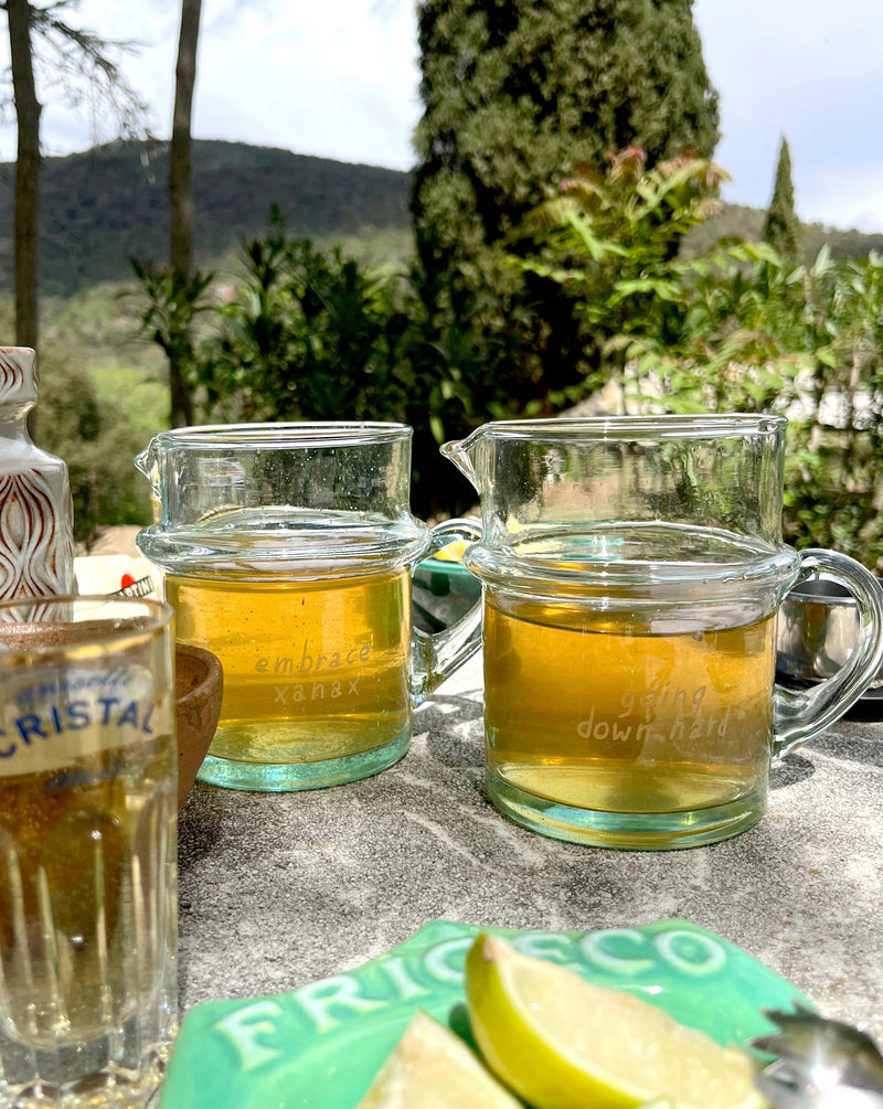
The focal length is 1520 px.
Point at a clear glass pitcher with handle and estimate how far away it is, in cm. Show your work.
Location: (301, 593)
Edge pixels: (255, 426), (352, 779)
Apparent size = sqrt((352 - 255)**2 + (779 - 426)**2) = 366 px
Real size ~ 11.8 cm
Distance = focal length * real size / apparent size = 1520 * 11.8 / 366 = 49.0 cm
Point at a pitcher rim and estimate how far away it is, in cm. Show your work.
Location: (636, 426)
Edge pixels: (466, 439), (786, 423)
Apparent size = sqrt((786 - 466)**2 + (439 - 423)**2) = 320 px
Real size ~ 9.5 cm
Distance = focal length * real size / apparent size = 1520 * 9.5 / 320 = 45.1 cm
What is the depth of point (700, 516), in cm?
45.9
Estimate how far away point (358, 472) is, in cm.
49.7
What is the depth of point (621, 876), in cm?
43.4
